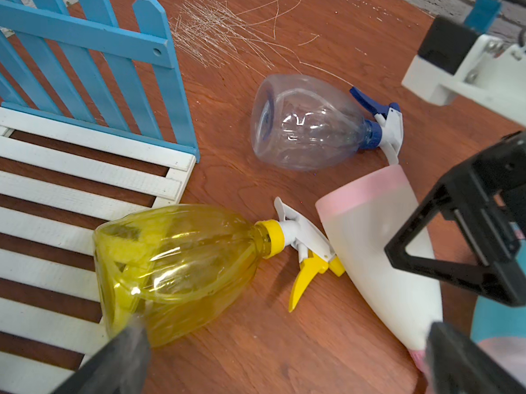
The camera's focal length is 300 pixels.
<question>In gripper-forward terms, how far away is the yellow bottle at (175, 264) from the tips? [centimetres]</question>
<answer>~8.7 centimetres.</answer>
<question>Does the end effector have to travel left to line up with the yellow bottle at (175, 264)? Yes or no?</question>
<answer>Yes.</answer>
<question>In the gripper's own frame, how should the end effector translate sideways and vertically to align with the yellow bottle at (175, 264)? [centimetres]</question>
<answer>Left: 7.6 centimetres, then down: 5.6 centimetres.</answer>
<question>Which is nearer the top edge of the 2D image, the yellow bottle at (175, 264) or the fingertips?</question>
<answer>The yellow bottle at (175, 264).</answer>
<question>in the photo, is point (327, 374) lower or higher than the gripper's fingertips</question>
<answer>Lower.</answer>
